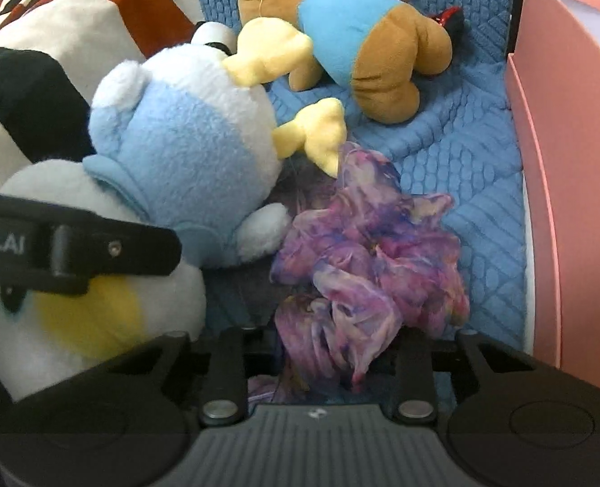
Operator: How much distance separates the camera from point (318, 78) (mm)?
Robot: 267 millimetres
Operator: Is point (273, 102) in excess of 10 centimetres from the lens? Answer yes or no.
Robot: yes
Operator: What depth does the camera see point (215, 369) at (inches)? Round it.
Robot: 3 inches
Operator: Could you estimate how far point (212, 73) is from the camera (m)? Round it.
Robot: 0.14 metres
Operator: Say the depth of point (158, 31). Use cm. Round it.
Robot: 32 centimetres
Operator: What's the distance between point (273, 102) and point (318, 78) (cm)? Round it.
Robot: 5 centimetres
